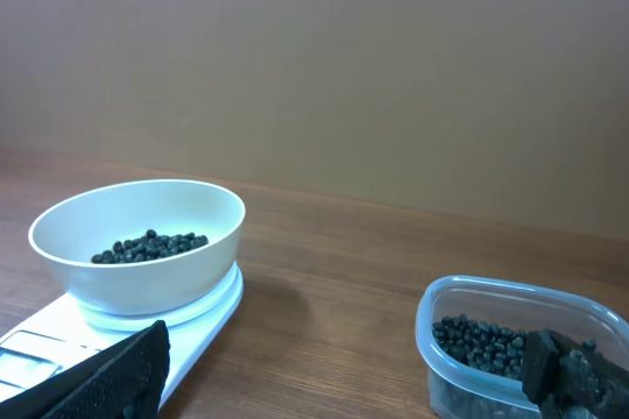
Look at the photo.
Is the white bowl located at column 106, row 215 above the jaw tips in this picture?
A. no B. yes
B.
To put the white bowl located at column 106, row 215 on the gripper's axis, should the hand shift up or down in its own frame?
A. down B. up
A.
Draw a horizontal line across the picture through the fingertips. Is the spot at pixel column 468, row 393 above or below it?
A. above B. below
B.
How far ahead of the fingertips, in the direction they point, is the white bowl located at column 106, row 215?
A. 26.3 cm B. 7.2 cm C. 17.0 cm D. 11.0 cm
A.
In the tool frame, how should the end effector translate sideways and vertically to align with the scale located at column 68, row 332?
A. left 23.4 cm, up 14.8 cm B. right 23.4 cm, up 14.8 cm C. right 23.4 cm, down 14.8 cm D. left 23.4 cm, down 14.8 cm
D.
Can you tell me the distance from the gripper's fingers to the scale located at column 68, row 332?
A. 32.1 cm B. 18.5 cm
A.
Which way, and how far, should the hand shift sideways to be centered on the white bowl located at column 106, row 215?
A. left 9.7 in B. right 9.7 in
A.
